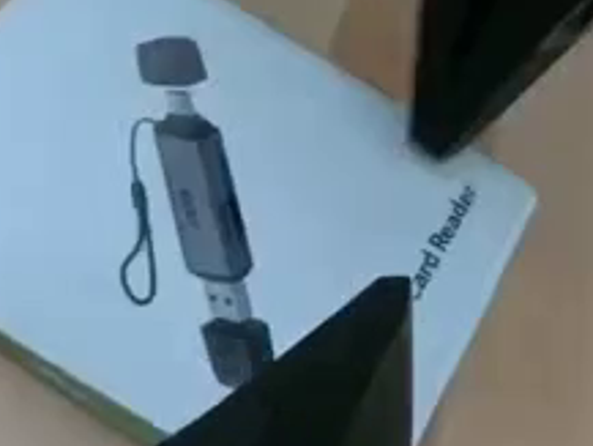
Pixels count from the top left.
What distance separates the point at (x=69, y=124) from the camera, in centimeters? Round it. It's 19 cm away.
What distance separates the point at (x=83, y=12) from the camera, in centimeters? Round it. It's 20 cm away.
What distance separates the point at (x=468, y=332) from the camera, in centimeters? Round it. It's 19 cm away.
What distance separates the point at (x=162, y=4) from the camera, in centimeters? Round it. It's 20 cm away.
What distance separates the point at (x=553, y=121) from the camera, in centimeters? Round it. It's 22 cm away.
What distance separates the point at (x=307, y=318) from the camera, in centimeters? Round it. It's 18 cm away.
